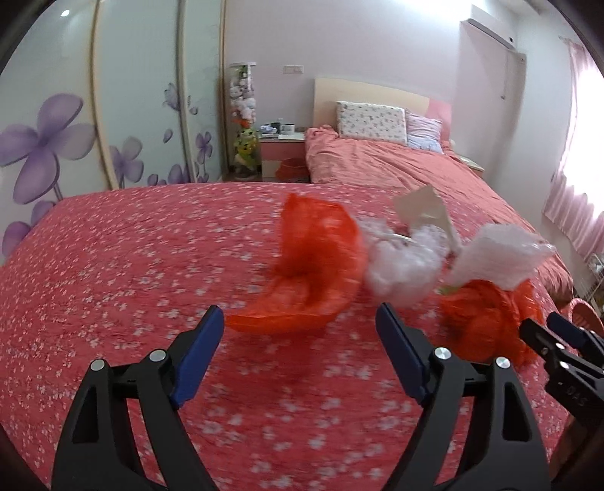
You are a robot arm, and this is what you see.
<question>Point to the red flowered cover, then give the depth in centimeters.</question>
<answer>(113, 283), 22.1 centimeters</answer>
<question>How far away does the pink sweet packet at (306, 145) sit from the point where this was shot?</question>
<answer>The camera can't see the pink sweet packet from here.</answer>
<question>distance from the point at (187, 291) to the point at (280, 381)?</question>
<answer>Close to 13.7 centimeters.</answer>
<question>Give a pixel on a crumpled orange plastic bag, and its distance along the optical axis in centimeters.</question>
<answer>(313, 264), 20.5 centimeters</answer>
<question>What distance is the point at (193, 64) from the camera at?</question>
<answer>Approximately 116.4 centimeters.</answer>
